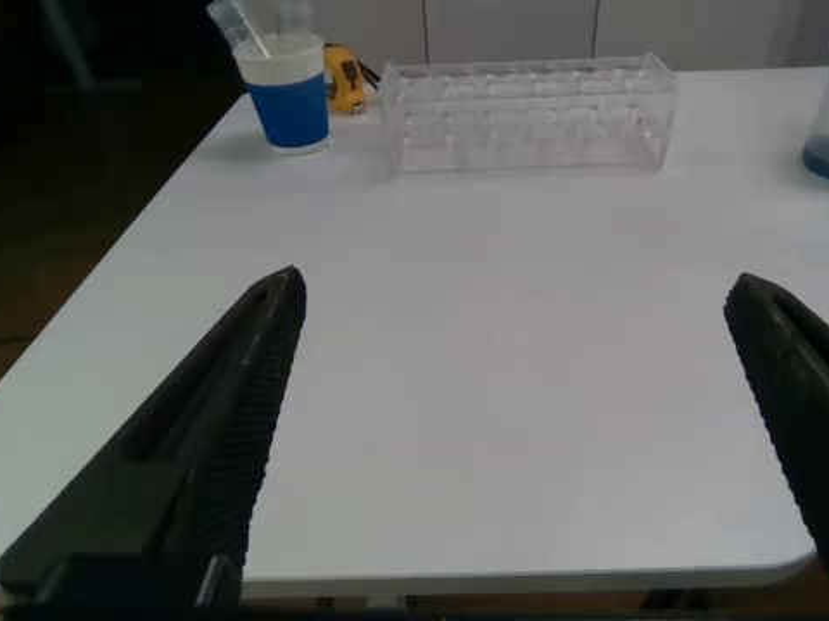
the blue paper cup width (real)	6.2 cm.
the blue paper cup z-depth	47.4 cm.
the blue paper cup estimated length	10.1 cm.
